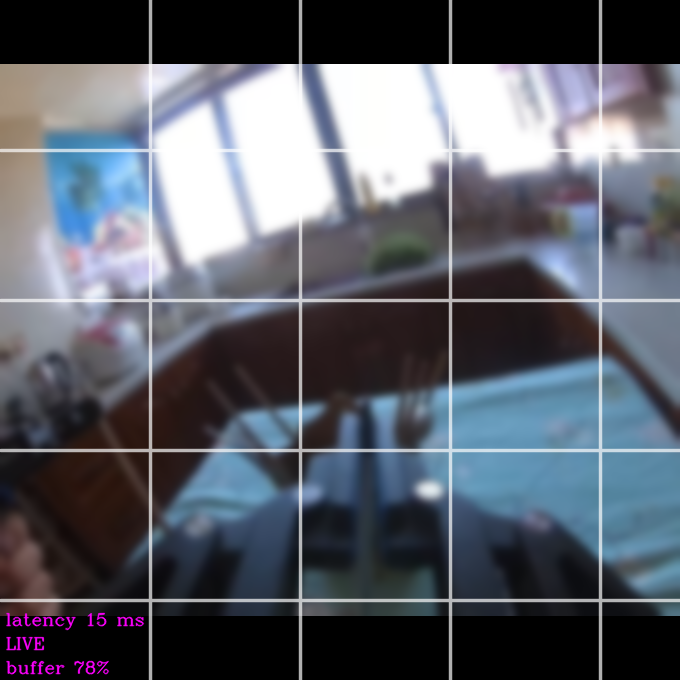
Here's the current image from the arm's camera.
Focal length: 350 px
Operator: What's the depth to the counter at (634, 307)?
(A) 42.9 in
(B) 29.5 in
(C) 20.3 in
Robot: (C)
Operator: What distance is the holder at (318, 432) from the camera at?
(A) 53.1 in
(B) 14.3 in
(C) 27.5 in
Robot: (B)
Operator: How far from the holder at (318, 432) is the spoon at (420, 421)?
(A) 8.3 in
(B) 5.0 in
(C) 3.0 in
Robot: (B)
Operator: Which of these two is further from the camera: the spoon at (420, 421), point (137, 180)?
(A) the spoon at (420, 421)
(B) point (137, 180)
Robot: (B)
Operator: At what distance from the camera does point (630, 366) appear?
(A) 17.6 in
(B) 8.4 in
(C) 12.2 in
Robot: (A)
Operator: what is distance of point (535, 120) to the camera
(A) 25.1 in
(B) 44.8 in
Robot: (B)
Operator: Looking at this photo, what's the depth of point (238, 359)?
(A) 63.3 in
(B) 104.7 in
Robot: (A)
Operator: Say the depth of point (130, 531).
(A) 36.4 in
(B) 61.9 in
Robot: (A)
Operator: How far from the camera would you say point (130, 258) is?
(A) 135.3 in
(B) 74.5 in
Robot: (B)
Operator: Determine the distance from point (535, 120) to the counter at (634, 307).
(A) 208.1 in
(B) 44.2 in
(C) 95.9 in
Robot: (B)
